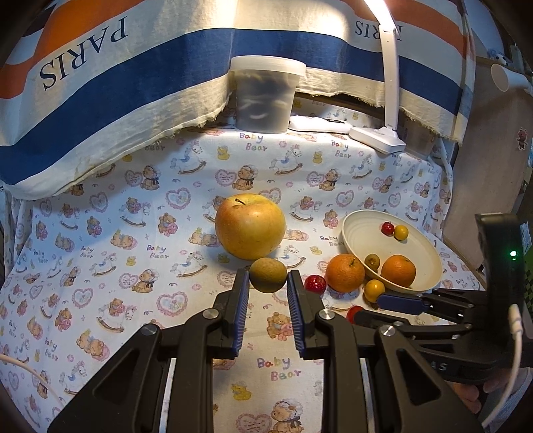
Q: At what distance from the camera does the orange near [345, 271] appear (centimeters)? A rough figure will do. Number only.
A: 22
Q: What would you say the width of the big yellow apple is (centimeters)? A rough figure will do. Number only.
A: 8
Q: Okay, the small greenish-brown round fruit near [267, 272] versus the big yellow apple: which one's closer to the camera?
A: small greenish-brown round fruit
